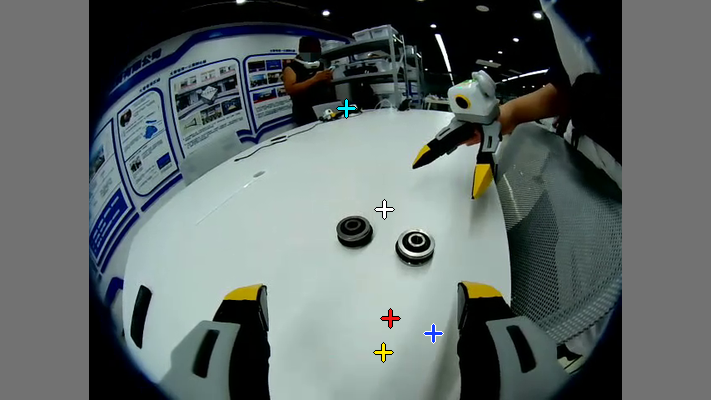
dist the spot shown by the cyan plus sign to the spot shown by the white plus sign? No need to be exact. approximately 163 cm
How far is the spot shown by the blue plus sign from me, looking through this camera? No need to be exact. approximately 11 cm
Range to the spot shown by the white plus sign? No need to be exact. approximately 26 cm
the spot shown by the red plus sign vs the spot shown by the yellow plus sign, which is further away the spot shown by the red plus sign
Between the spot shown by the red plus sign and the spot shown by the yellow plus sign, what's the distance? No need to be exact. approximately 3 cm
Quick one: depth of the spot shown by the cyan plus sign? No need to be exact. approximately 157 cm
